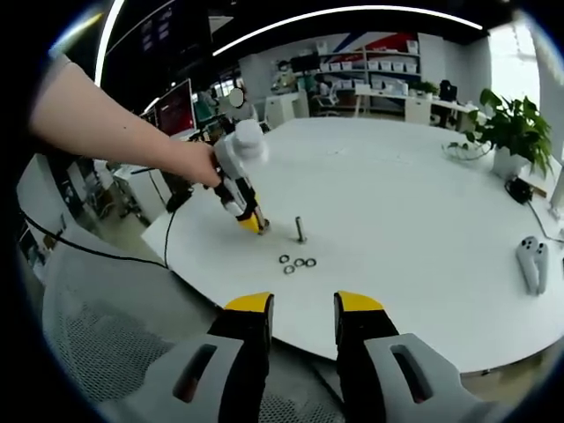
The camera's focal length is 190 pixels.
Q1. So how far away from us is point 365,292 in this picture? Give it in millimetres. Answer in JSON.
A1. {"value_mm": 251}

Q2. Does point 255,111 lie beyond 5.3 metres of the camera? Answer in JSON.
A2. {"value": false}

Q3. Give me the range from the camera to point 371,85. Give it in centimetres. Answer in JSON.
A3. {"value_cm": 386.4}

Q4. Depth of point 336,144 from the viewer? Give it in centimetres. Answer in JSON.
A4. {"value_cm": 70.2}

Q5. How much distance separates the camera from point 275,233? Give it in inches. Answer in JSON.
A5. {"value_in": 15.1}

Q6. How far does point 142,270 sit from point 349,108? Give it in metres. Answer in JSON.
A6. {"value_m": 5.060}

